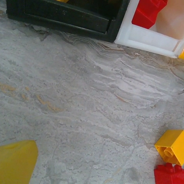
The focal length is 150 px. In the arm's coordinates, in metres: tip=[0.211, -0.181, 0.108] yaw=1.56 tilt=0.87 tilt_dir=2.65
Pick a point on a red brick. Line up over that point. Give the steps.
Red brick: at (171, 175)
Where the gripper would land: (72, 143)
Error right in the image ~ 0.121 m
Error up in the image ~ -0.041 m
Image right, in the arm's axes = (cos(yaw), sin(yaw)) = (cos(1.56), sin(1.56)) = (0.011, 1.000)
Image up, in the arm's axes = (-sin(yaw), cos(yaw)) = (-1.000, 0.011)
Move = error right * image right + error up * image up = 0.121 * (0.011, 1.000) + (-0.041) * (-1.000, 0.011) = (0.042, 0.121) m
Goal = tip + move = (0.211, -0.181) + (0.042, 0.121) = (0.253, -0.060) m
Distance to move = sqrt(0.042**2 + 0.121**2) = 0.128 m
Lined up before the move (within 0.02 m)? 0.128 >= 0.02, so no
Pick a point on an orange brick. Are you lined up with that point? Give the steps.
Orange brick: at (173, 146)
Where the gripper would land: (72, 143)
Error right in the image ~ 0.127 m
Error up in the image ~ -0.005 m
Image right, in the arm's axes = (cos(yaw), sin(yaw)) = (cos(1.56), sin(1.56)) = (0.011, 1.000)
Image up, in the arm's axes = (-sin(yaw), cos(yaw)) = (-1.000, 0.011)
Move = error right * image right + error up * image up = 0.127 * (0.011, 1.000) + (-0.005) * (-1.000, 0.011) = (0.006, 0.127) m
Goal = tip + move = (0.211, -0.181) + (0.006, 0.127) = (0.217, -0.054) m
Distance to move = sqrt(0.006**2 + 0.127**2) = 0.127 m
Lined up (within 0.02 m)? 0.127 >= 0.02, so no
